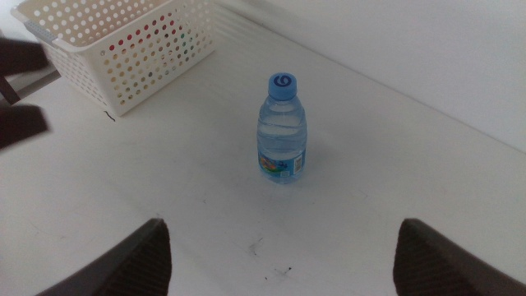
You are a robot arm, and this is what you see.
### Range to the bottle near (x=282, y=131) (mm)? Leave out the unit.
440

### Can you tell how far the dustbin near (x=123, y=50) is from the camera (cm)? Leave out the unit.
53.9

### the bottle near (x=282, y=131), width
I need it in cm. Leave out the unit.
6.0

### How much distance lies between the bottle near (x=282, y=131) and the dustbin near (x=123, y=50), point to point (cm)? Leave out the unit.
27.3

